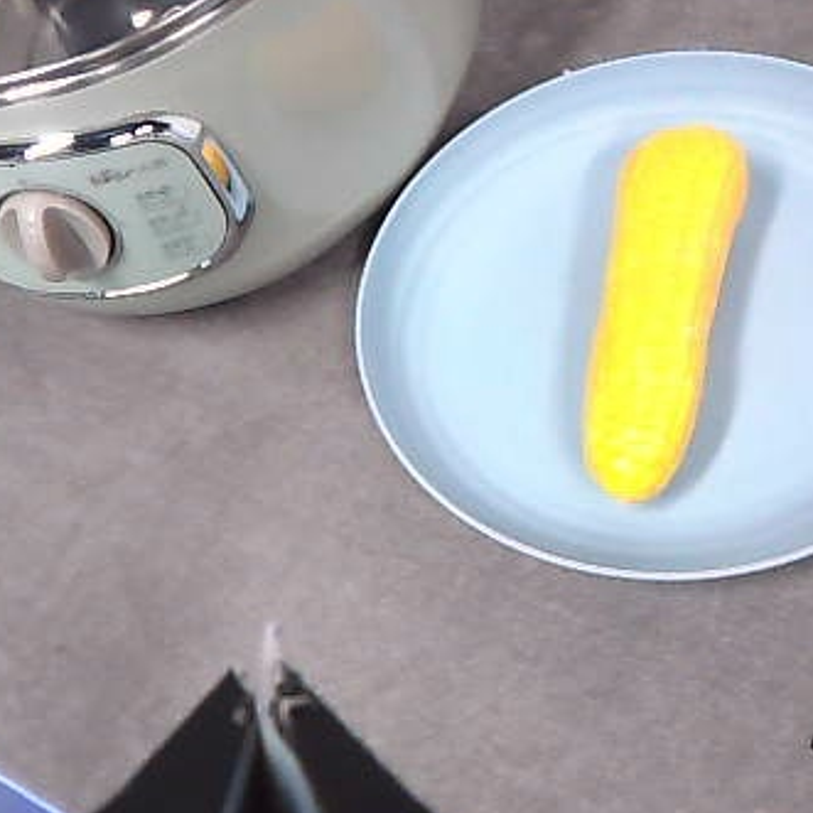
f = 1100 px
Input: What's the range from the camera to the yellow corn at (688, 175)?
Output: 35.9 centimeters
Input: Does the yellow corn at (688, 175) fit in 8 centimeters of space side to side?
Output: yes
